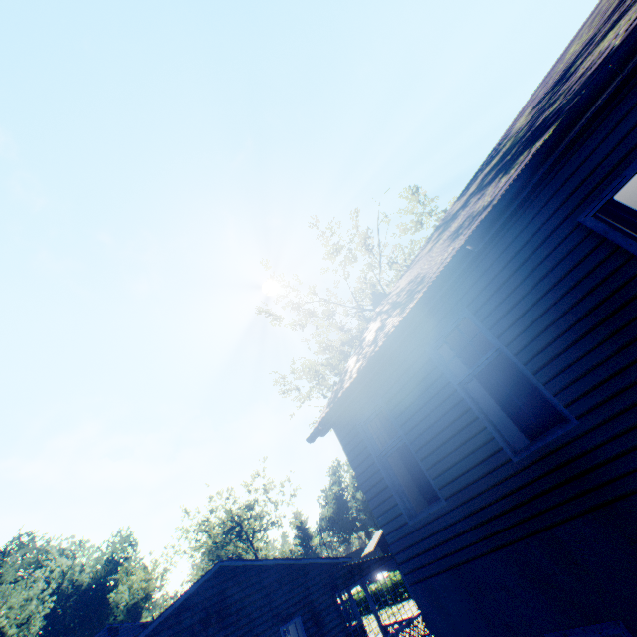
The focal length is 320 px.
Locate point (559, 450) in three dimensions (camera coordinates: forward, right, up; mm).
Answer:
(4035, 3058, -1671)

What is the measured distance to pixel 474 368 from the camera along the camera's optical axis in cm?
494

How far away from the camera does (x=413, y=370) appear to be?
585 cm

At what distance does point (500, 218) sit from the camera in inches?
173

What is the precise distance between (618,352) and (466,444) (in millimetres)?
2386

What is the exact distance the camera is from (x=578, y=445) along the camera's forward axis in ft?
12.7

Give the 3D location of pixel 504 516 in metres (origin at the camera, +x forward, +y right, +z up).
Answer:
(4.55, 2.65, -2.83)

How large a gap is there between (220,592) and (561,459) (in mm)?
15746

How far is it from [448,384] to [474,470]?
1.32 meters

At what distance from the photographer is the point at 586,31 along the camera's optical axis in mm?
6793

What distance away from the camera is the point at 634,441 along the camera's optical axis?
11.5 ft

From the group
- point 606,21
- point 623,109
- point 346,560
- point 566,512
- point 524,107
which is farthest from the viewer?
point 346,560

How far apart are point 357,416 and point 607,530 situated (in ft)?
13.7

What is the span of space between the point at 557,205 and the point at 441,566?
5836mm

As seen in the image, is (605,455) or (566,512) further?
(566,512)

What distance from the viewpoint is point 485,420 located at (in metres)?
4.79

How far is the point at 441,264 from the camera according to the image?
5.50m

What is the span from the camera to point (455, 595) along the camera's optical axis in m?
5.12

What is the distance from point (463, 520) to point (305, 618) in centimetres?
1418

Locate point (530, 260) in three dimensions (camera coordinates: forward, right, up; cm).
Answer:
(434, 289, 79)

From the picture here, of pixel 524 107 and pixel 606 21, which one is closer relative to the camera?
pixel 606 21

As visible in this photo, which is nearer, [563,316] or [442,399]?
[563,316]

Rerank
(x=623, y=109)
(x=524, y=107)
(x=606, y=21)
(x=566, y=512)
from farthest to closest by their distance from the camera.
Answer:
(x=524, y=107)
(x=606, y=21)
(x=566, y=512)
(x=623, y=109)
